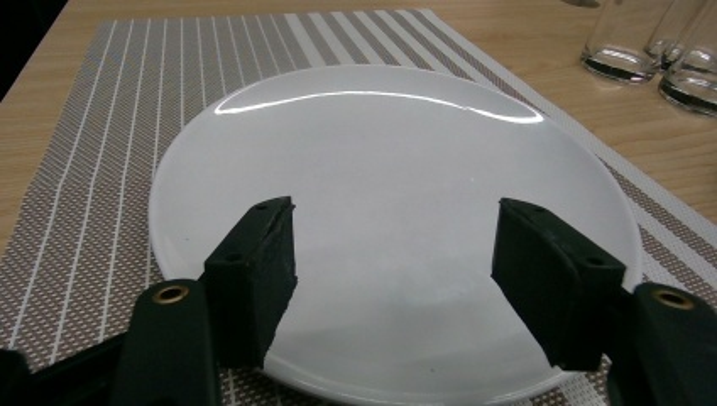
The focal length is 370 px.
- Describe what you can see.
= A white plate sits on a striped woven placemat on a wooden table, with some clear glasses at the upper right and my two black gripper fingers in front.
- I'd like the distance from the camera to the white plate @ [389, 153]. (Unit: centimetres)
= 19.3
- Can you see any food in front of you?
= No, there is no food in view.
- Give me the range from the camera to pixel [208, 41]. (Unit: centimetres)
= 28.9
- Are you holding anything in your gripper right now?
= No, my gripper is open with nothing between its fingers.
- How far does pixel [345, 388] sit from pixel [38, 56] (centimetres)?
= 30.9
